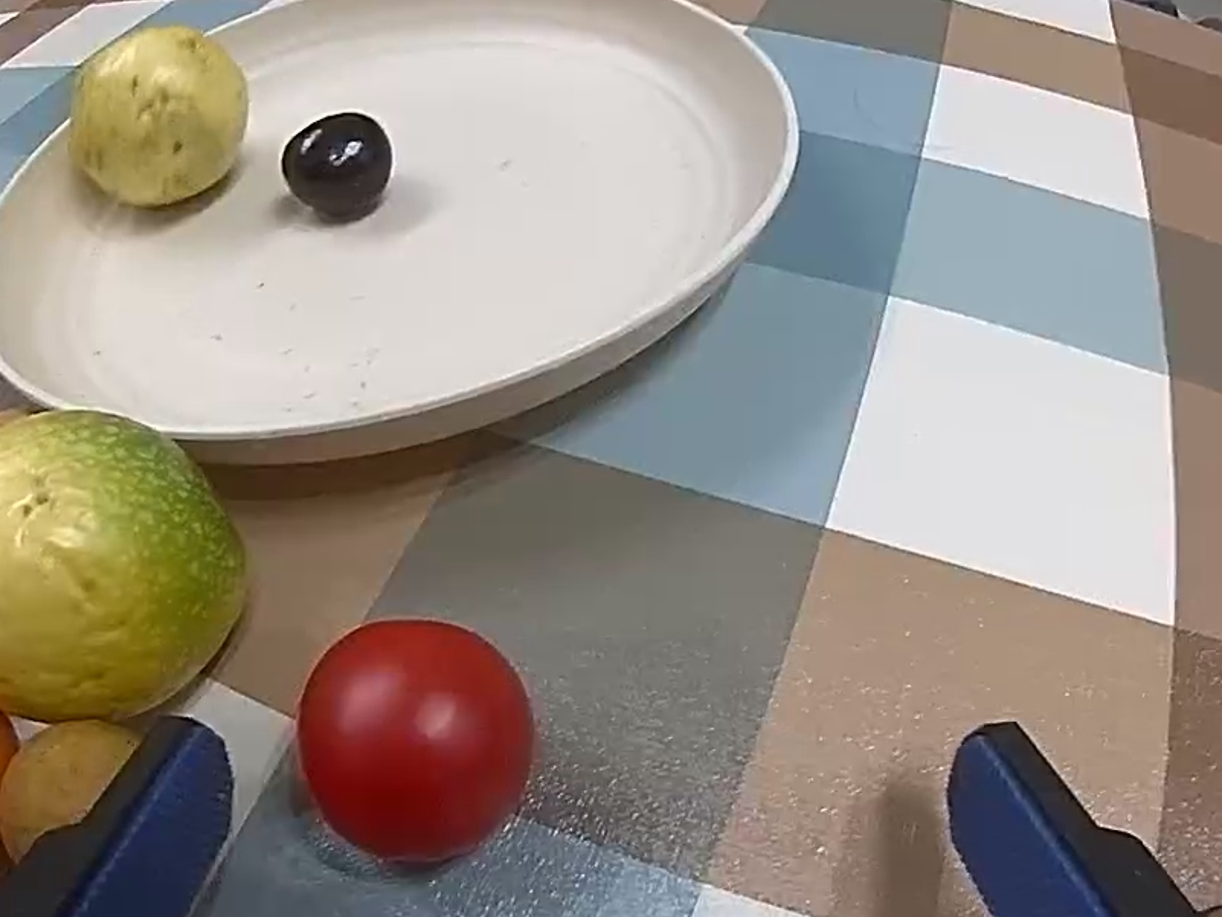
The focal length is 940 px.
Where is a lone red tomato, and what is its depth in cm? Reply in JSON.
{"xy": [417, 742], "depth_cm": 10.8}
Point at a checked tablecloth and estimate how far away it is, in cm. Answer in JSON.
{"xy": [1004, 406], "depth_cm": 17.2}
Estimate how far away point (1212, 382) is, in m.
0.17
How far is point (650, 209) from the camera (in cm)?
21.0
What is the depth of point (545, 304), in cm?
19.1
